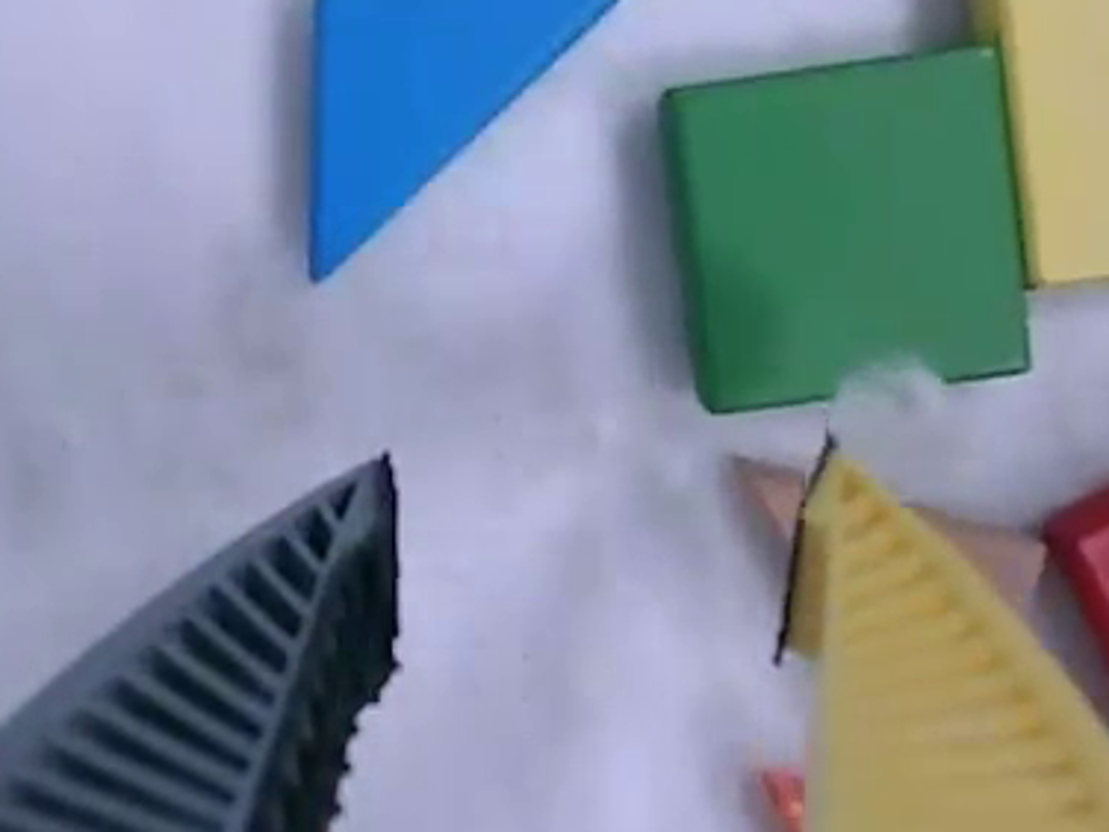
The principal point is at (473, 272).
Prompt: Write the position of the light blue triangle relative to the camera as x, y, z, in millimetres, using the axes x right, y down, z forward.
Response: (-6, -21, 142)

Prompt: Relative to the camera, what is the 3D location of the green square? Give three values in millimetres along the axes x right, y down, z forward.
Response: (40, -5, 142)

